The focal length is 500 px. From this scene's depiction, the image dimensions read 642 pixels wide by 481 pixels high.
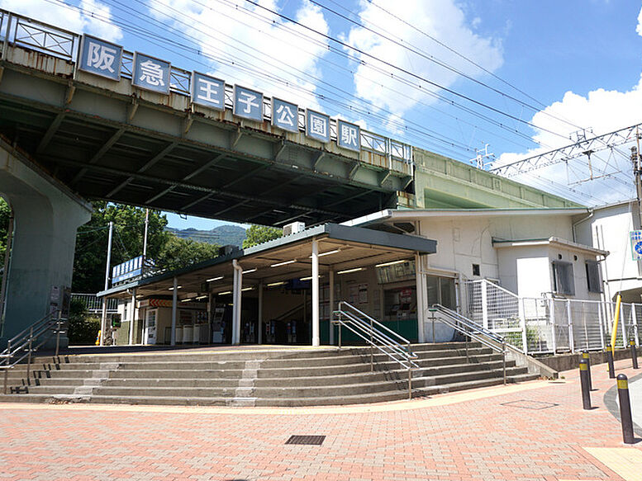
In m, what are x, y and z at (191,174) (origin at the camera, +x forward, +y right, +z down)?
(21.19, -5.53, -2.82)

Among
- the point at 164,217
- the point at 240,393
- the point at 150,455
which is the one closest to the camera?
the point at 150,455

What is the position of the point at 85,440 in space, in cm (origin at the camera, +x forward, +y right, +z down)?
(699, -331, 281)

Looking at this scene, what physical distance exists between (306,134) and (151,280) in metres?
10.2

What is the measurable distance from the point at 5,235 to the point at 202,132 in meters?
27.5

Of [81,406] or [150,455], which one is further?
[81,406]

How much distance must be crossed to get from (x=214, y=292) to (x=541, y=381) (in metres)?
17.2

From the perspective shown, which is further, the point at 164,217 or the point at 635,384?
the point at 164,217

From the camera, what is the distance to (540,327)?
15.9 m

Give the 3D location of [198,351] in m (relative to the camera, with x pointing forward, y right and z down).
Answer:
(14.22, -3.50, 3.17)

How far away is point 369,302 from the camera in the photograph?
19639mm

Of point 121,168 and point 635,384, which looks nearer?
point 635,384

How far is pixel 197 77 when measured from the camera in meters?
17.0

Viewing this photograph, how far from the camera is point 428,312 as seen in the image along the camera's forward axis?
1694cm

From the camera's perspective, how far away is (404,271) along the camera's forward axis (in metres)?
18.1

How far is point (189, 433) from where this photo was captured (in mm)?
7413

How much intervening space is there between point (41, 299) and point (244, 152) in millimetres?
9315

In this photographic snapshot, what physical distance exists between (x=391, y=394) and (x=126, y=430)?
5.28m

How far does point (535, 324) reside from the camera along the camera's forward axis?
16532 mm

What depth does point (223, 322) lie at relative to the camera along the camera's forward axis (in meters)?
26.5

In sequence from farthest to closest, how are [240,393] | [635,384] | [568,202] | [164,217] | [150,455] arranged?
1. [164,217]
2. [568,202]
3. [635,384]
4. [240,393]
5. [150,455]

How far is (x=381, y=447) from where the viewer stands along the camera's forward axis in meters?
6.32

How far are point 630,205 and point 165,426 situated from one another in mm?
24715
